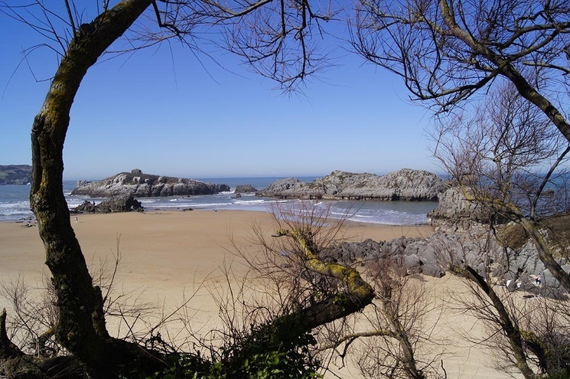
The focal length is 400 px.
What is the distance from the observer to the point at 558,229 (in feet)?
23.6

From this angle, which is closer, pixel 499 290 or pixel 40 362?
pixel 40 362

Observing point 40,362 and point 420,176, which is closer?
point 40,362

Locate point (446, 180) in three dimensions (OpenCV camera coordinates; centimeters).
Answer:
(355, -20, 867)

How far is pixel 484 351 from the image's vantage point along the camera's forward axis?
32.1 ft

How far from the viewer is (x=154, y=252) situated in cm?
2117

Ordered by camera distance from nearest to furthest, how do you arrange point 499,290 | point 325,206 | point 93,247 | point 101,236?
point 325,206 → point 499,290 → point 93,247 → point 101,236

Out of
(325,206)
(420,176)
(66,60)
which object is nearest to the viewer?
(66,60)

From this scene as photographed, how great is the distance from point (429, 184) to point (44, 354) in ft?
186

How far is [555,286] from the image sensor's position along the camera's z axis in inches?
491

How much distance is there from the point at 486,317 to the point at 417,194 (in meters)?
48.4

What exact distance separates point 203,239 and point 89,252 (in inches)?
256

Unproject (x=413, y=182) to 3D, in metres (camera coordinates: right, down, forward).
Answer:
(18.56, -0.98, 56.99)

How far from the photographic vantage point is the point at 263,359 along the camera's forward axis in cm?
309

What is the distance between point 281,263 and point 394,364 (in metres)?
4.80

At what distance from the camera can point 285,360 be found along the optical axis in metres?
3.08

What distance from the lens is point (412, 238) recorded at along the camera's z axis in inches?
889

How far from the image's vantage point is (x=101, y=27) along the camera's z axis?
226 centimetres

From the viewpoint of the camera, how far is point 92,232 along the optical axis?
1145 inches

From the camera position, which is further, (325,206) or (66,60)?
(325,206)

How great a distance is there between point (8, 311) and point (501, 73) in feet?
42.1

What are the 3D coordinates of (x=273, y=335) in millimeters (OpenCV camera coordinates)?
(-92, 1182, 3204)

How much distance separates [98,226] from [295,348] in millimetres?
33042
